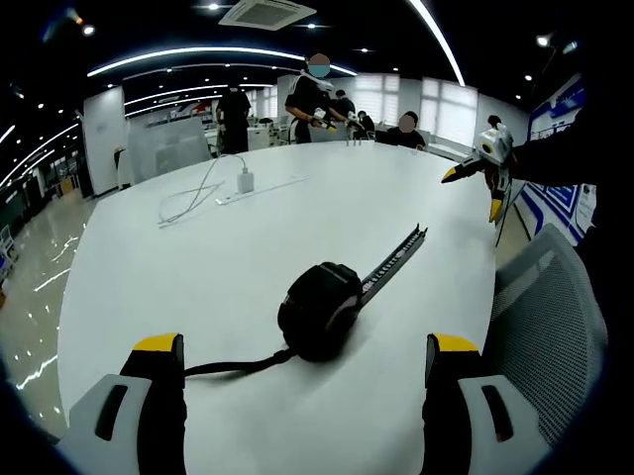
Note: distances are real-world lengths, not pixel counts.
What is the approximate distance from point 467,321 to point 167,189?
880 mm

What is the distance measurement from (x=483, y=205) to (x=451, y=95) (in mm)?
5062

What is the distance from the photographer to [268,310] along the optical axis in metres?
0.239

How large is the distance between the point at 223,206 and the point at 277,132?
5.130 metres

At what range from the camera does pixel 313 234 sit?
38.4cm

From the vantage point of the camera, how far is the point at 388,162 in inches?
38.37

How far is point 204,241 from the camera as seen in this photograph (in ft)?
1.152

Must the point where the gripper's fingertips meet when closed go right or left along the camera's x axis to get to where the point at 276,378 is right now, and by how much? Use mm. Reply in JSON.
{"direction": "left", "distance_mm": 37}

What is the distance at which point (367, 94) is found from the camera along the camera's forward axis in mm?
4828

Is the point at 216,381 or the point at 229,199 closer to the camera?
the point at 216,381

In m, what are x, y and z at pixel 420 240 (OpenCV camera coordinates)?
(0.204, 0.000, 0.360)

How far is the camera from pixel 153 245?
1.088 feet

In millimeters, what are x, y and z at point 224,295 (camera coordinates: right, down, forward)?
(-116, 72, 254)

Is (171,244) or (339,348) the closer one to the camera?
(339,348)

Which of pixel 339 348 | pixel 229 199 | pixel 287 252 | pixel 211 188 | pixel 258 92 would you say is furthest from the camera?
pixel 258 92

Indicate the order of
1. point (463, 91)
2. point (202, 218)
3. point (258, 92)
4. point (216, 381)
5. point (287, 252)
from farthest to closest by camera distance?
1. point (258, 92)
2. point (463, 91)
3. point (202, 218)
4. point (287, 252)
5. point (216, 381)

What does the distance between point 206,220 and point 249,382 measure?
14.16 inches

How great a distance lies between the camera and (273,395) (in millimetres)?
152

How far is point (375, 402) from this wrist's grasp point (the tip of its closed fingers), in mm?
112

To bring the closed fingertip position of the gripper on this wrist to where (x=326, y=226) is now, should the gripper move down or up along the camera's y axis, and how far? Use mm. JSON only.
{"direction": "up", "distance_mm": 87}

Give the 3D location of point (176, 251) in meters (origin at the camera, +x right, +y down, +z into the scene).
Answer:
(-0.245, 0.020, 0.322)

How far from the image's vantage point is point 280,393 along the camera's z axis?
154 mm

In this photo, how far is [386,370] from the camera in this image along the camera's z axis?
0.174 metres

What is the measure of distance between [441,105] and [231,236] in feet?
18.437

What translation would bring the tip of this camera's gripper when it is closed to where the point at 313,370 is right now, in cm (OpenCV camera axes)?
(-0.2, 6.8, 6.1)

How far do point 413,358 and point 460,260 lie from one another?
0.788ft

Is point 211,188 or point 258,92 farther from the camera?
point 258,92
